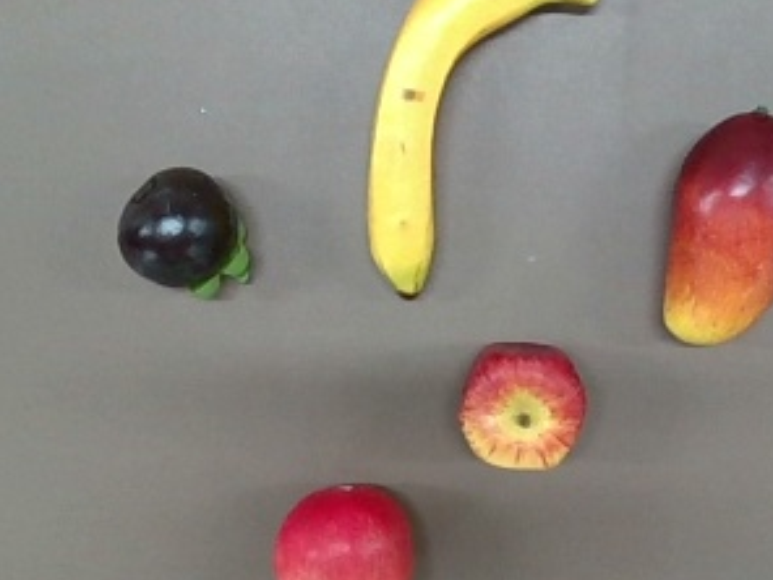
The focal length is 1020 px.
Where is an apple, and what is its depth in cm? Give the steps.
Location: (526, 398)
Edges: (523, 343), (523, 468)
Apparent span = 468 - 343 = 125 px
Real span ≈ 6.5 cm
Depth = focal length * real span / apparent span = 1020 * 6.5 / 125 = 53.0 cm
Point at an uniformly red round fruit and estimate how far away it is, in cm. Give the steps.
Location: (346, 539)
Edges: (281, 535), (412, 579)
Apparent span = sqrt((412 - 281)^2 + (579 - 535)^2) = 138 px
Real span ≈ 7.4 cm
Depth = focal length * real span / apparent span = 1020 * 7.4 / 138 = 54.7 cm
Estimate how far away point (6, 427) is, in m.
0.59
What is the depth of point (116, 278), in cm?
56.6
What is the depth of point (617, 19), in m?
0.53
